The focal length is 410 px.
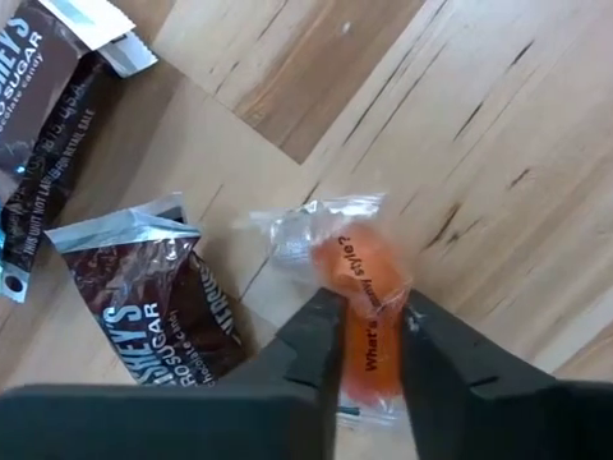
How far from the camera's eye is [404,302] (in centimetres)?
9.1

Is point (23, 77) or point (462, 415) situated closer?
point (462, 415)

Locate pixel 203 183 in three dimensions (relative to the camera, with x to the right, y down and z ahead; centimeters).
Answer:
(-2.5, -1.1, 10.3)

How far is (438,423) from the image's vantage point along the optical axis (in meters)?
0.07

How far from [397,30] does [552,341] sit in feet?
0.28

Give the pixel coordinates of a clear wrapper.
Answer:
(362, 271)

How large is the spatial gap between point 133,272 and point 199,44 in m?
0.05

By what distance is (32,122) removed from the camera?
9.2cm

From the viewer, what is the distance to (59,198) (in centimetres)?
10.4

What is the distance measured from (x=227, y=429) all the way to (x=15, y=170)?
3.51 inches

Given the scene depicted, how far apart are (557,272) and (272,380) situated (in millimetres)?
76

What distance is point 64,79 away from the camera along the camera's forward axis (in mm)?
88

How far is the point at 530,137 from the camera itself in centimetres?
8.8

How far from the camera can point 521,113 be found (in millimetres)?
87

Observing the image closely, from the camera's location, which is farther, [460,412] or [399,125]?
[399,125]

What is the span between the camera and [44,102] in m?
0.09

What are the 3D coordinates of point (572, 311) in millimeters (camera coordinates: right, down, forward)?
(66, 20, 98)
